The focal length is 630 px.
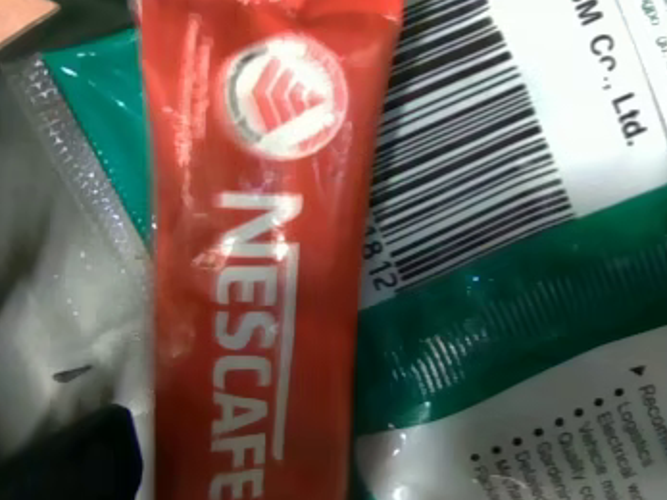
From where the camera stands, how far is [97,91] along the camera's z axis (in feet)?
0.340

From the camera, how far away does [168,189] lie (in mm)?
89

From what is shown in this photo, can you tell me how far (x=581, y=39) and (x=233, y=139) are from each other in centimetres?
5.1

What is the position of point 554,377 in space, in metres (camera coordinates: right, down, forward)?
(0.035, 0.020, 0.096)

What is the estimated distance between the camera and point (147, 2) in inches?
3.27

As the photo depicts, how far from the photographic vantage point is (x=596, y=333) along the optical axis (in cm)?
9.3

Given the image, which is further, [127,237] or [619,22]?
[127,237]

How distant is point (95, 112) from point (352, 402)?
0.203 feet

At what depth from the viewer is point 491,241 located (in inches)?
3.68

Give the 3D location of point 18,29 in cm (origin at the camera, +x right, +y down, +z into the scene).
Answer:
(-4.4, -3.1, 9.4)

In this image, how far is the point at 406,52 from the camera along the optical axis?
91 millimetres

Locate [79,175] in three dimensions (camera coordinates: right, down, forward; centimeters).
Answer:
(-4.2, -1.3, 11.1)

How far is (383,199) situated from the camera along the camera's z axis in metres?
0.096

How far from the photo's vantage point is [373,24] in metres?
0.083

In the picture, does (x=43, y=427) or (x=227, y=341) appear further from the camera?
(x=43, y=427)

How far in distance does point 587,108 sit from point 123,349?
91 millimetres

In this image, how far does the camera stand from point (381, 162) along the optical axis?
0.095m

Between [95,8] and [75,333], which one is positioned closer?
[95,8]

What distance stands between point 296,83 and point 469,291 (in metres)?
0.040

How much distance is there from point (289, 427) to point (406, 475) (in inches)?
0.89
